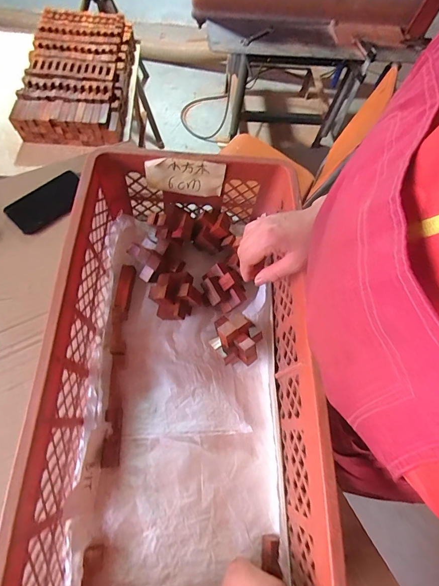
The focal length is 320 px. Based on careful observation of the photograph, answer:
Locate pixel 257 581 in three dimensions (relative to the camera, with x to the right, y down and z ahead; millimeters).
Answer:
(41, 313, 351)

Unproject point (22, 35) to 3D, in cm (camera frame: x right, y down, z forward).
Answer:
(-70.9, -92.4, 112.3)

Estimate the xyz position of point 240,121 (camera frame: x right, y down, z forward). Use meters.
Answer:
(0.111, -0.890, 1.647)

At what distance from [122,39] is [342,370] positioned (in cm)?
136.1

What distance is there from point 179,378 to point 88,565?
260 mm

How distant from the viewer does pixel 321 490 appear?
0.353 metres

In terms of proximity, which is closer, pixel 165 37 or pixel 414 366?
pixel 414 366

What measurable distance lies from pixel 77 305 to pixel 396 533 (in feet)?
4.528

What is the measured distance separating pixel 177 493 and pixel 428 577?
116.4 centimetres

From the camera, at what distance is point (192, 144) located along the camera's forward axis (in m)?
1.820

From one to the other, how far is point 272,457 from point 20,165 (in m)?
1.019

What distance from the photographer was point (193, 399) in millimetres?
507

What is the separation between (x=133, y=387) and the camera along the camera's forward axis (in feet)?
1.669

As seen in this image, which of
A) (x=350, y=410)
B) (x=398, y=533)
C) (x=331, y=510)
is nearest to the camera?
(x=350, y=410)

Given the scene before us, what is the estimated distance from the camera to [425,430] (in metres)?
0.186

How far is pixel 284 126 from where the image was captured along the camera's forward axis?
1817mm

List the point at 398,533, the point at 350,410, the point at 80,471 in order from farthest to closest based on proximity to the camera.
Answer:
the point at 398,533
the point at 80,471
the point at 350,410

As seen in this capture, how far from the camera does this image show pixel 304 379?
1.340ft

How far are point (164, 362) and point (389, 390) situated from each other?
0.380 metres

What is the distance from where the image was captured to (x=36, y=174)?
662mm

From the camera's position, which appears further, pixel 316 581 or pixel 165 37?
pixel 165 37

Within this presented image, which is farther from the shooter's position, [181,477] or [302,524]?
[181,477]

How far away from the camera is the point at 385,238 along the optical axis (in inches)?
8.03
